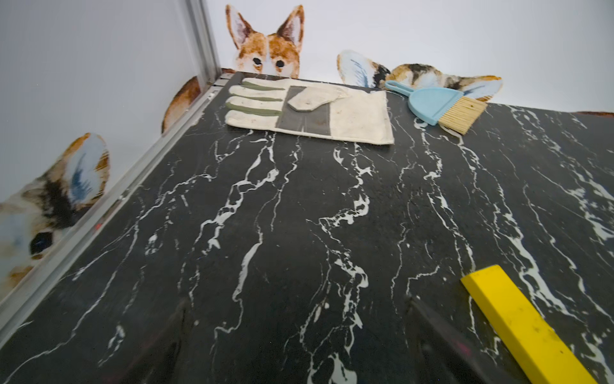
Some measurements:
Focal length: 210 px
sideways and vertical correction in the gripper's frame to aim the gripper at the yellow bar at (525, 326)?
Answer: 0.156 metres to the right / 0.059 metres down
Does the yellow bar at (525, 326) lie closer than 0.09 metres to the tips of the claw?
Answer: no
